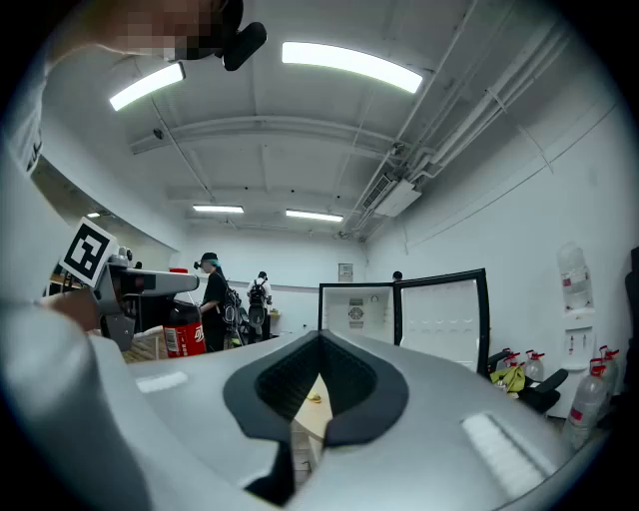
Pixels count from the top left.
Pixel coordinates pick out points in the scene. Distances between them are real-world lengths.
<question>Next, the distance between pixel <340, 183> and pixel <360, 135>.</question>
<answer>1.12 m</answer>
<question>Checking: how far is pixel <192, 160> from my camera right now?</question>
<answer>2.15 m</answer>
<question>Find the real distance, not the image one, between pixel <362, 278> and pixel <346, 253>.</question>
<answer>0.96 m</answer>
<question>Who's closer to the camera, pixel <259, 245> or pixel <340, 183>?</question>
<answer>pixel <340, 183></answer>
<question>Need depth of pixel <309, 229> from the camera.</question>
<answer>4.32 m</answer>
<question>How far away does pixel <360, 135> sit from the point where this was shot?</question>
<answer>1.98 m</answer>
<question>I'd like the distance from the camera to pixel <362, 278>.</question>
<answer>4.57 m</answer>
